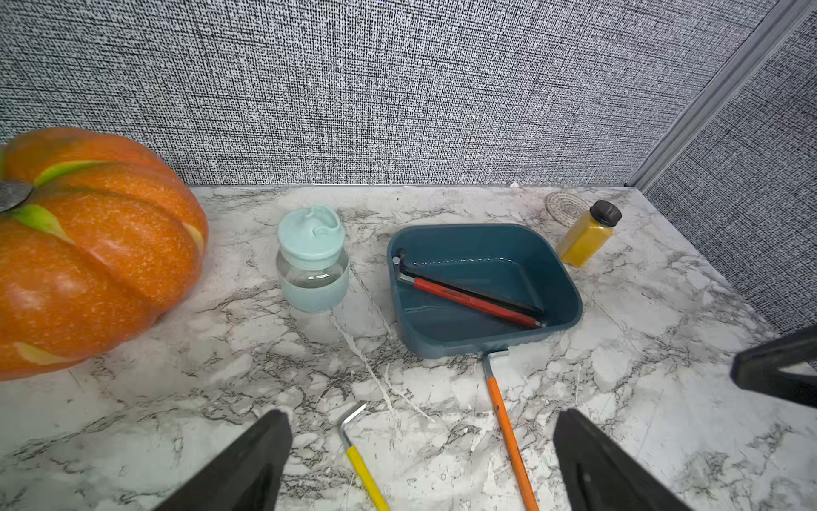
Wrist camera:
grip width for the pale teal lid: 63 millimeters
